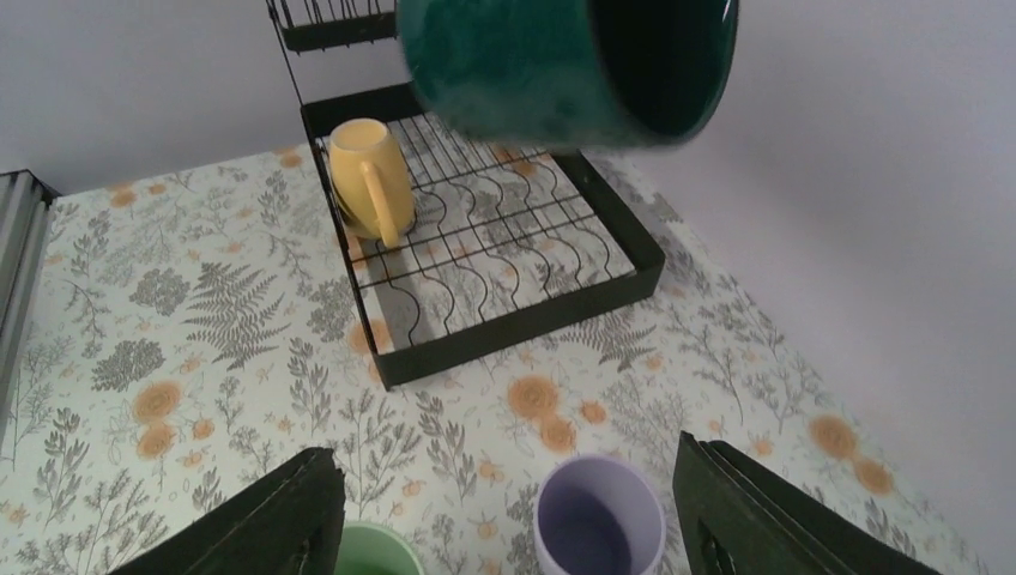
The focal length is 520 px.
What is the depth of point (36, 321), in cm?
51.7
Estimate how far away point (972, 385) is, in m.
0.357
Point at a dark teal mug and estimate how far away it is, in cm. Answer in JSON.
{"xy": [540, 72], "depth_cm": 14.1}
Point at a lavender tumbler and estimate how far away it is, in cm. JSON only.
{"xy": [598, 515], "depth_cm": 38.2}
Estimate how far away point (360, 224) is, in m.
0.540
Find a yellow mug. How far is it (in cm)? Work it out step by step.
Pixel: (364, 155)
Opposite edges: (358, 119), (383, 244)
Span in pixels = sqrt((383 - 358)^2 + (244 - 119)^2) = 127 px
Real span: about 12.6 cm
Distance from the camera = focal length * real span / span in pixels = 520 * 12.6 / 127 = 51.6 cm
